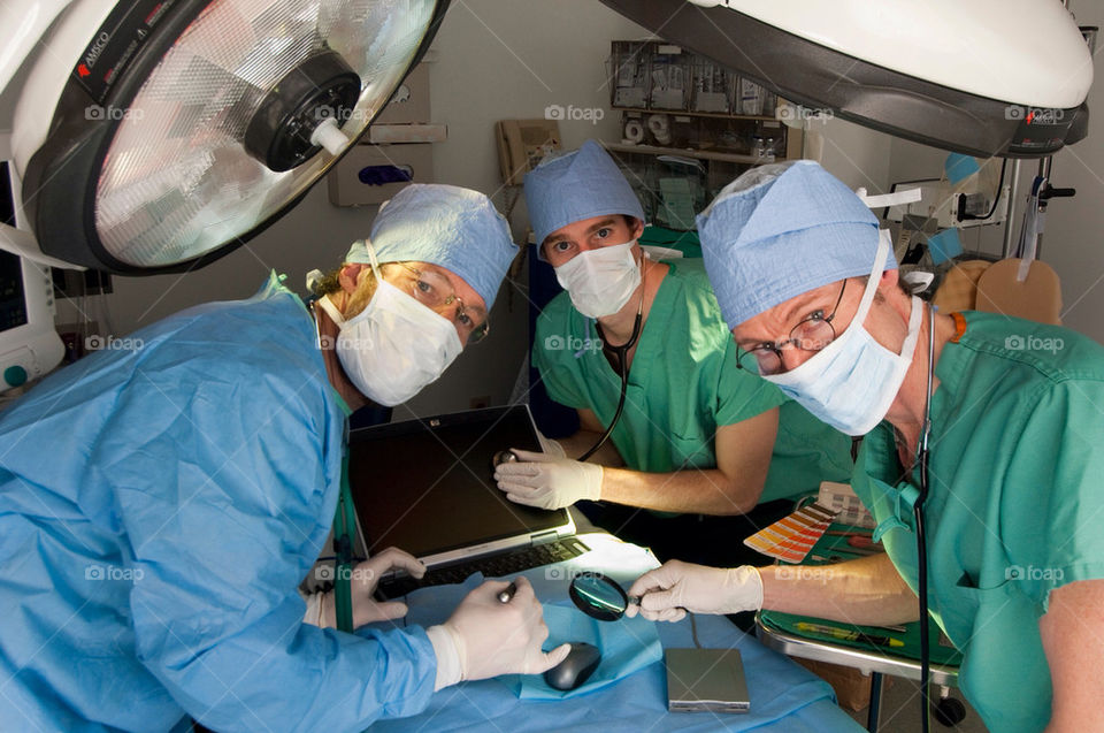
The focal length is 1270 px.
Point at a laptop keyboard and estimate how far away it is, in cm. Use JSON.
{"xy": [487, 567], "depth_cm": 187.5}
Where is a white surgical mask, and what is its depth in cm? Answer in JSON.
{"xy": [855, 368], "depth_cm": 155.9}
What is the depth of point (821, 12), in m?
1.186
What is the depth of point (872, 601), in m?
1.731
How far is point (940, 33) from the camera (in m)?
1.193
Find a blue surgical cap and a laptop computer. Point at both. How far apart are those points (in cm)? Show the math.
Blue surgical cap: at (783, 238), depth ~ 155.9 cm
Laptop computer: at (452, 497), depth ~ 198.5 cm
Gap across the image ~ 56.9 cm
Depth gap = 198.5 - 155.9 = 42.6 cm
Total distance = sqrt(gap across the image**2 + depth gap**2) = sqrt(56.9**2 + 42.6**2) = 71.1 cm
